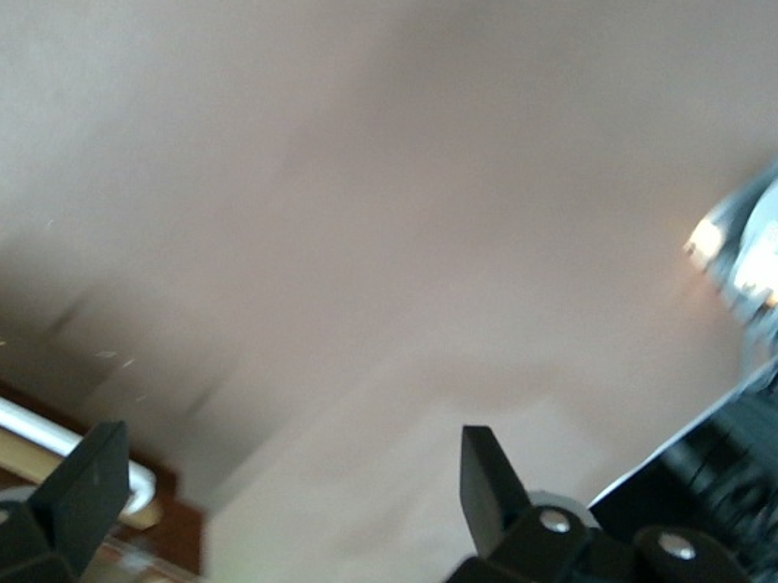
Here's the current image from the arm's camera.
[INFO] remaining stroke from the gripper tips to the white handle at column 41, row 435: 9.8 inches
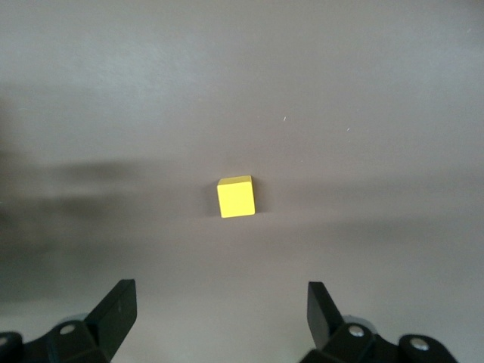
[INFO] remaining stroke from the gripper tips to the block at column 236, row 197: 10.2 inches
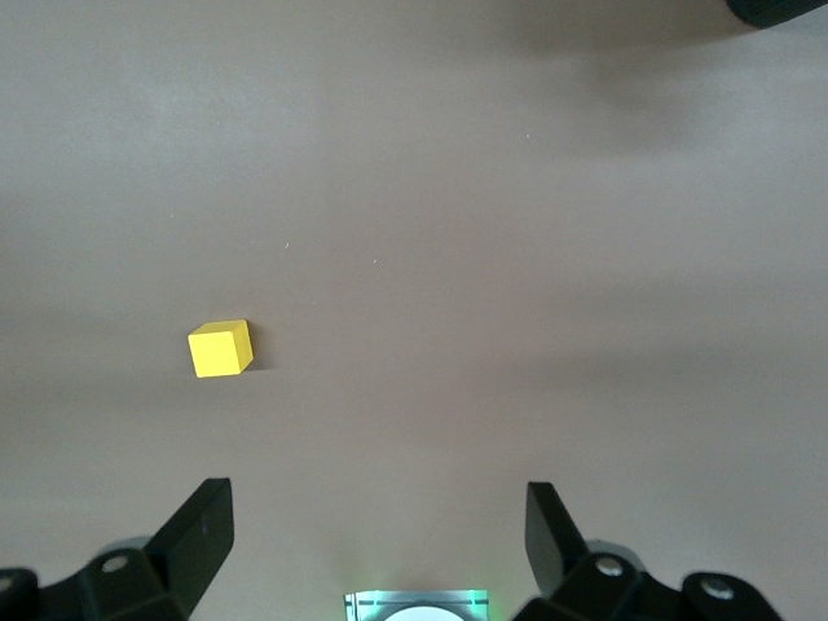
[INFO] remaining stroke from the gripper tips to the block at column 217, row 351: 14.9 inches
